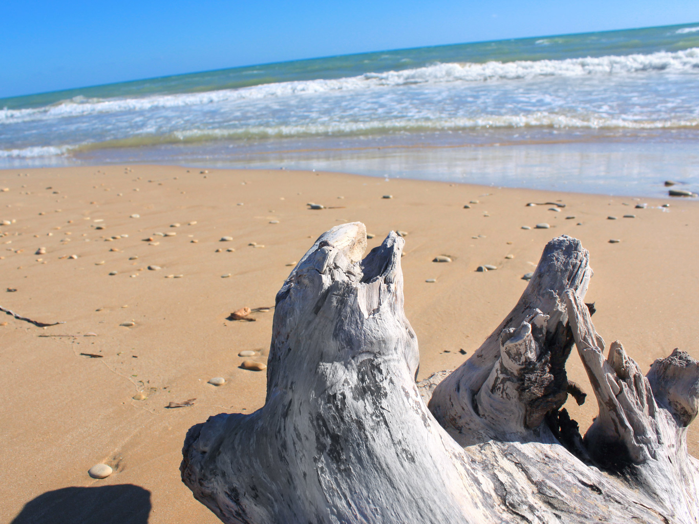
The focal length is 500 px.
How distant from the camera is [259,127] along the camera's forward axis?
15.7 m

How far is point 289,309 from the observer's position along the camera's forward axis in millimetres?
1721

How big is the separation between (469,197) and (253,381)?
4.90m

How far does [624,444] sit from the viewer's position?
1.80m

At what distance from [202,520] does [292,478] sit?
0.75m

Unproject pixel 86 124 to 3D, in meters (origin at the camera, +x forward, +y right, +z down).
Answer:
(20.35, -10.75, -5.62)

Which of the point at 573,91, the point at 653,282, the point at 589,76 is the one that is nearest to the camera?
the point at 653,282

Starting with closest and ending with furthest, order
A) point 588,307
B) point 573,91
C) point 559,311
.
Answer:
point 559,311 < point 588,307 < point 573,91

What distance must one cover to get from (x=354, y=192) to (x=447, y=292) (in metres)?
3.82

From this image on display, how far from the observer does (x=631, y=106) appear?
1364 cm

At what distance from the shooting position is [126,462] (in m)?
2.30

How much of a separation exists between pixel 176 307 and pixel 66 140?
15929 mm

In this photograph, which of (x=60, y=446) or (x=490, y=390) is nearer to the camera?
(x=490, y=390)

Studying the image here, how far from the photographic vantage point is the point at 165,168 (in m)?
10.8

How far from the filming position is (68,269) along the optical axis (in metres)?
4.87

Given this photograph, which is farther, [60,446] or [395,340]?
[60,446]

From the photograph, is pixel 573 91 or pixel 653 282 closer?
pixel 653 282

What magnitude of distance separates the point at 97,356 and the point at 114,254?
2.28m

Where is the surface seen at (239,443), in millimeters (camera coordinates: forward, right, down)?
(1663, -365, 602)

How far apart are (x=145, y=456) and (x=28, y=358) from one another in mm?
1447

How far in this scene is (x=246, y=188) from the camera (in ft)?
27.2

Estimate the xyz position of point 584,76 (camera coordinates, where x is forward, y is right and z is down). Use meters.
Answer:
(21.45, 9.94, -7.85)

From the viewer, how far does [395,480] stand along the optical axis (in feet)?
4.70
